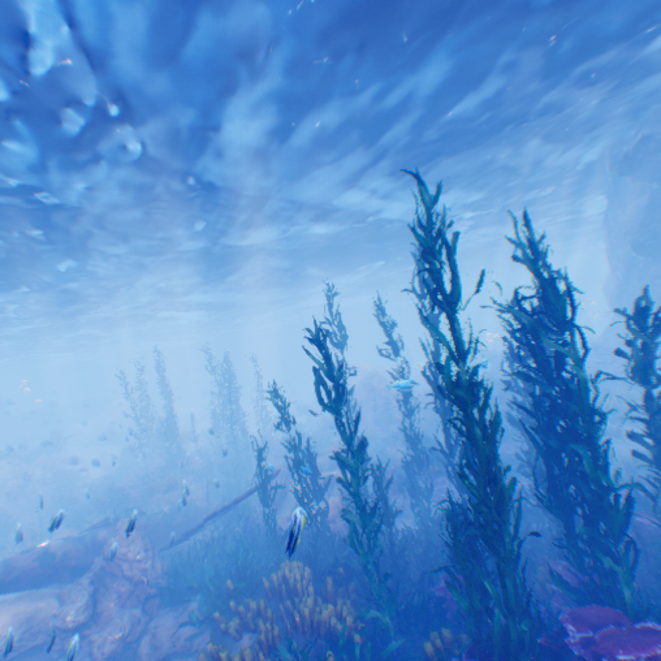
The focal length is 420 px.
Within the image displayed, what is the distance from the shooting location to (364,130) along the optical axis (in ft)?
42.3

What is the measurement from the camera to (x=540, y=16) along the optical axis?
981 cm

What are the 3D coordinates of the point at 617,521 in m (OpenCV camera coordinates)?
(4.46, 3.01, 6.86)

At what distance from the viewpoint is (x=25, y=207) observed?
41.4 feet

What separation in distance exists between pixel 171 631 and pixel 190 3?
14.0m

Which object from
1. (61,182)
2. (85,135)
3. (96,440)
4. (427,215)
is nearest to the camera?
(427,215)

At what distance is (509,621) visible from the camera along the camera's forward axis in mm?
6341

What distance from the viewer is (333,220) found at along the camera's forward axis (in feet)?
68.0

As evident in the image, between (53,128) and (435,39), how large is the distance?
29.4ft

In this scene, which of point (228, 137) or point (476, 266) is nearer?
point (228, 137)

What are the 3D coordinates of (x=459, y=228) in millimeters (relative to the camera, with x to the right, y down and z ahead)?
(8195, -6568, 27991)

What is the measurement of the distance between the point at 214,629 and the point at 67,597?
4508 millimetres

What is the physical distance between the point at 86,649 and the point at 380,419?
18545 mm

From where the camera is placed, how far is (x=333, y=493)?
14.6 metres

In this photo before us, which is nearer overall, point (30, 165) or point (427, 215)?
point (427, 215)

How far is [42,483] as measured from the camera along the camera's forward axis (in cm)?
2542

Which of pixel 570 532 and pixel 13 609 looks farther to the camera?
pixel 13 609

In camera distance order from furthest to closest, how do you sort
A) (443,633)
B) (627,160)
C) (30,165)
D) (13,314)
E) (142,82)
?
1. (13,314)
2. (627,160)
3. (30,165)
4. (142,82)
5. (443,633)

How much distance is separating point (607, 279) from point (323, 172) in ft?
85.1

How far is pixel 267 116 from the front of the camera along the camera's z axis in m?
11.0

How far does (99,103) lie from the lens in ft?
29.5

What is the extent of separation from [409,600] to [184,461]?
19.6m

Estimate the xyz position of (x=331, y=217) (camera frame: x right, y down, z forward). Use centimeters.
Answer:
(-8, -538, 2025)
